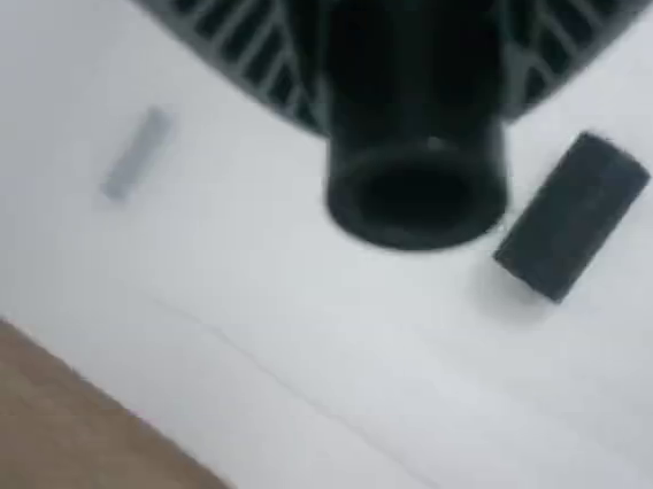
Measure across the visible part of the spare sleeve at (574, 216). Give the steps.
Real span: about 3.5 cm
Endpoints: (538, 191), (605, 239)
Span in pixels = sqrt((605 - 538)^2 + (239 - 191)^2) = 82 px
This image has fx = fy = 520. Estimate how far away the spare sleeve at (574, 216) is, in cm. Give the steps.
Depth = focal length * real span / span in pixels = 520 * 3.5 / 82 = 22.2 cm
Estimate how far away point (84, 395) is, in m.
0.25
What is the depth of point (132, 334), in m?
0.26
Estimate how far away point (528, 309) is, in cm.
26.4
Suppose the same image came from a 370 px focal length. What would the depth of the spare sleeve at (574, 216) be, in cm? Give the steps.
Depth = focal length * real span / span in pixels = 370 * 3.5 / 82 = 15.8 cm
